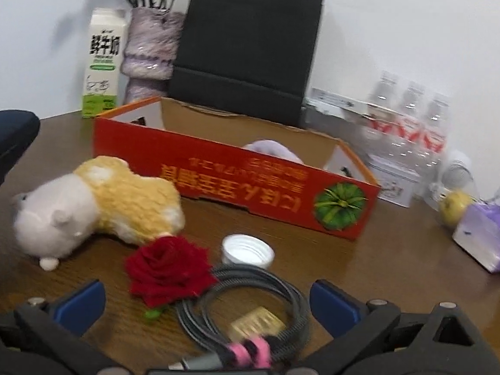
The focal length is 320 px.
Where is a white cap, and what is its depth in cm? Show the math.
Pixel: (240, 248)
Endpoints: (222, 247), (274, 254)
Size in pixels = sqrt((274 - 222)^2 + (254 - 247)^2) = 52 px
True size: about 4.3 cm
Distance = focal length * true size / size in pixels = 320 * 4.3 / 52 = 26.5 cm
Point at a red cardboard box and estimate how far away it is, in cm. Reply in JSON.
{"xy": [187, 145], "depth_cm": 32.7}
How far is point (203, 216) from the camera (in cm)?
32.5
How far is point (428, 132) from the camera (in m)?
0.509
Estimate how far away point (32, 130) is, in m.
0.190
